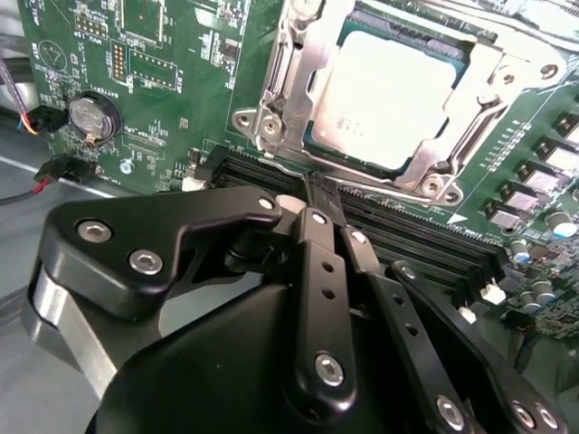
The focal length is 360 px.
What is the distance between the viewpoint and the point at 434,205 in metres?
0.158

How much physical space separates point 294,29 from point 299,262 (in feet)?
0.258

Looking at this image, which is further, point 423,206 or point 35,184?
point 35,184

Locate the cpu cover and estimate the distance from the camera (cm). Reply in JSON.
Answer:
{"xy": [289, 76], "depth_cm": 12.8}

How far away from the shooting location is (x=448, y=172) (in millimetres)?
140

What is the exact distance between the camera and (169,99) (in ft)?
0.494

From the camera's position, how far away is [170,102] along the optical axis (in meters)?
0.152

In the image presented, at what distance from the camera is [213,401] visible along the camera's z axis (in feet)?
0.189

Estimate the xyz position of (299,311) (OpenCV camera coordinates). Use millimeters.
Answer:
(2, 20, 75)

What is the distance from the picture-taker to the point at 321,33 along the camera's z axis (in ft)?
0.380

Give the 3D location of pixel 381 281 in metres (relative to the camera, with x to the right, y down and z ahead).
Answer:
(0.026, 0.019, 0.100)

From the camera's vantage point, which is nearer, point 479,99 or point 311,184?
point 479,99

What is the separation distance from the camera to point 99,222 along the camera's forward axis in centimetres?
7.5

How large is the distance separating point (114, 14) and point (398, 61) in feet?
0.347

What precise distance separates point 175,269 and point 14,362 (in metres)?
0.095

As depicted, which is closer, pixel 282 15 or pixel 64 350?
pixel 64 350

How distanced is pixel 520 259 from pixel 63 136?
8.75 inches

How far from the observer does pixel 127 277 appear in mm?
67
